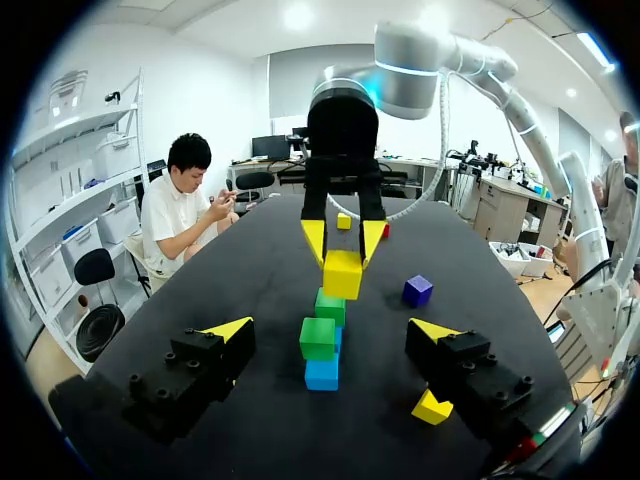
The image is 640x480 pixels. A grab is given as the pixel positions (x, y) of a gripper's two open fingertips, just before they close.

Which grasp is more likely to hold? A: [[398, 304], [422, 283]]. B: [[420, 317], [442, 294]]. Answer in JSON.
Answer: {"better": "A", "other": "slips"}

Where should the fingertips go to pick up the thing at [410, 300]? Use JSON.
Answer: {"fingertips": [[394, 290], [437, 300]]}

